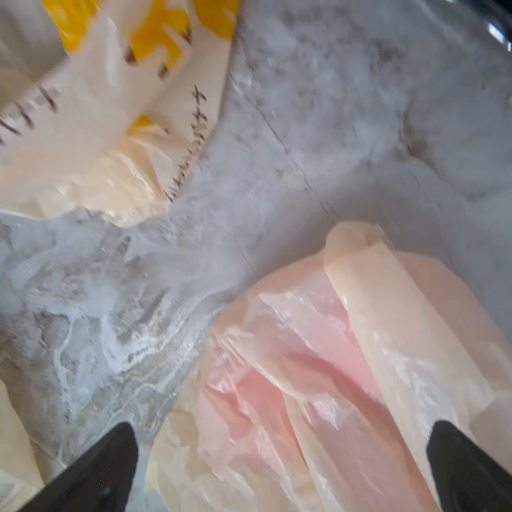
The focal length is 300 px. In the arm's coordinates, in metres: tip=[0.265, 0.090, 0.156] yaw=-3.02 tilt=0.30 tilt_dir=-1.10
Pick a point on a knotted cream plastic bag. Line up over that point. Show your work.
Knotted cream plastic bag: at (395, 333)
Where the gripper would land: (299, 344)
Error right in the picture: about 0.044 m
Error up in the picture: about 0.015 m
Picture right, in the arm's axes = (cos(yaw), sin(yaw)) = (cos(-3.02), sin(-3.02)) = (-0.993, -0.121)
Picture up, in the arm's axes = (-sin(yaw), cos(yaw)) = (0.121, -0.993)
Move = error right * picture right + error up * picture up = 0.044 * (-0.993, -0.121) + 0.015 * (0.121, -0.993) = (-0.042, -0.020) m
Goal = tip + move = (0.265, 0.090) + (-0.042, -0.020) = (0.223, 0.070) m
Distance to move = sqrt((-0.042)^2 + (-0.020)^2) = 0.047 m
Lined up before moving (within 0.02 m)? 0.047 >= 0.02, so no
